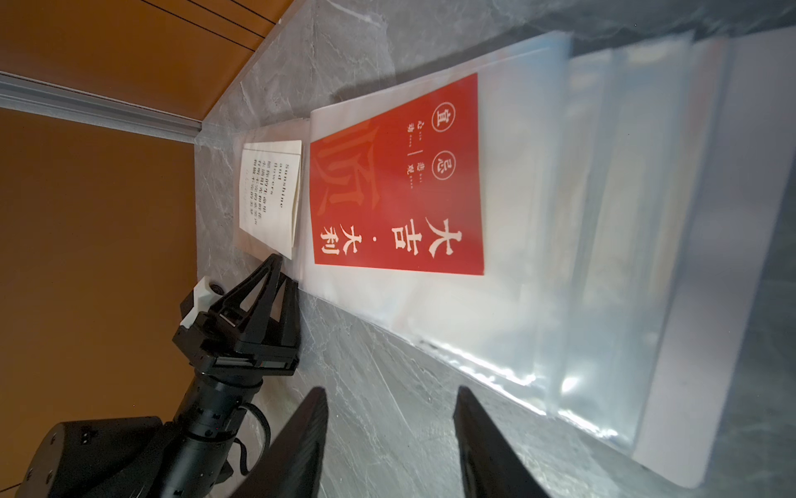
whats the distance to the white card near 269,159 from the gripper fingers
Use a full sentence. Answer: The gap between the jaw tips and the white card near 269,159 is about 0.294 meters.
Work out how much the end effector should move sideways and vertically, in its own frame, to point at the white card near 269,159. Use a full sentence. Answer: The in-plane displacement from the gripper axis to the white card near 269,159 amounts to 0.139 meters to the left and 0.025 meters up.
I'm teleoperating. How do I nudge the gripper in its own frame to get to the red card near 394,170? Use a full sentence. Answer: The hand-frame displacement from the fingertips to the red card near 394,170 is 0.001 meters to the right, 0.048 meters up and 0.114 meters forward.
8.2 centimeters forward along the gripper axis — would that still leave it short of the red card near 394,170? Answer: Yes.
